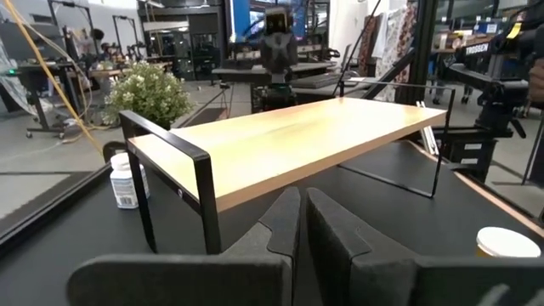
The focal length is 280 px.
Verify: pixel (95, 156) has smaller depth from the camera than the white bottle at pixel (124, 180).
no

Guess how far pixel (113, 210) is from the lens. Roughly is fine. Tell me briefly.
The depth is 45 centimeters.

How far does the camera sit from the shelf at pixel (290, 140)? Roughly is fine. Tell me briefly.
Approximately 30 centimeters.

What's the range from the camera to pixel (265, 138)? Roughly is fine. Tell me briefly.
It's about 31 centimeters away.

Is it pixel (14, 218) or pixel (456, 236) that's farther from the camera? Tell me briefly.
Farther: pixel (14, 218)

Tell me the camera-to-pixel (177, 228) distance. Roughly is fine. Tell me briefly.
I'd say 40 centimeters.

